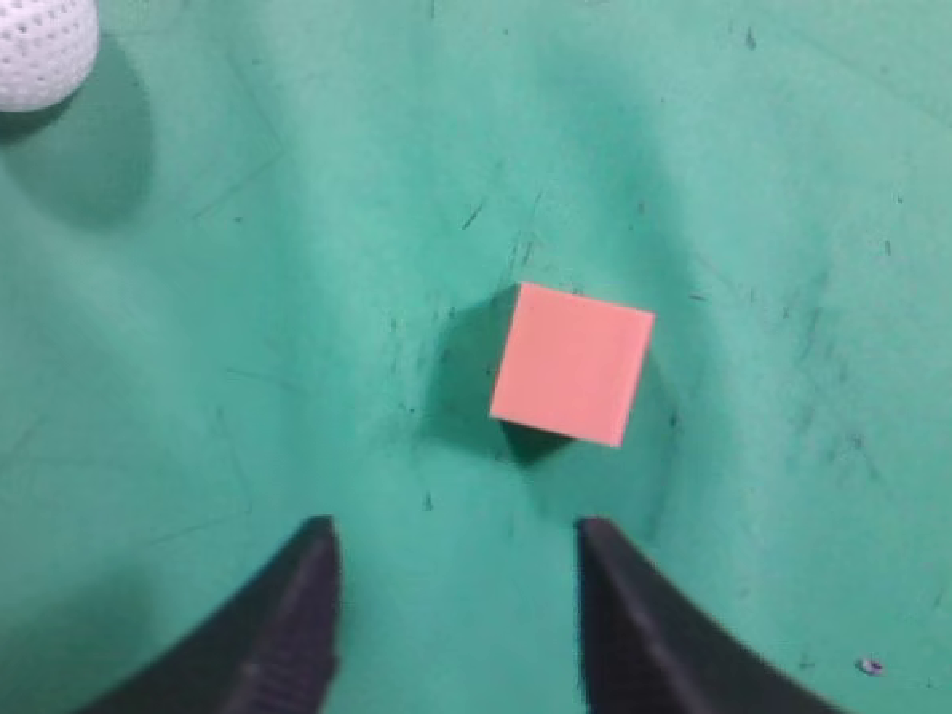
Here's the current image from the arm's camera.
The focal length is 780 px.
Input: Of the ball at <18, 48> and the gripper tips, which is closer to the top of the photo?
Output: the ball at <18, 48>
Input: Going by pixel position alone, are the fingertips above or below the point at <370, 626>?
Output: above
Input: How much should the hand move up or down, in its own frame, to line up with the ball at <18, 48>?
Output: up: 63 millimetres
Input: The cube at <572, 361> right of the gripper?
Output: yes
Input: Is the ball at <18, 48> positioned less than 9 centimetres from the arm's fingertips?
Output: no
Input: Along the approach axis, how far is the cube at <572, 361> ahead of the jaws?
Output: 54 millimetres
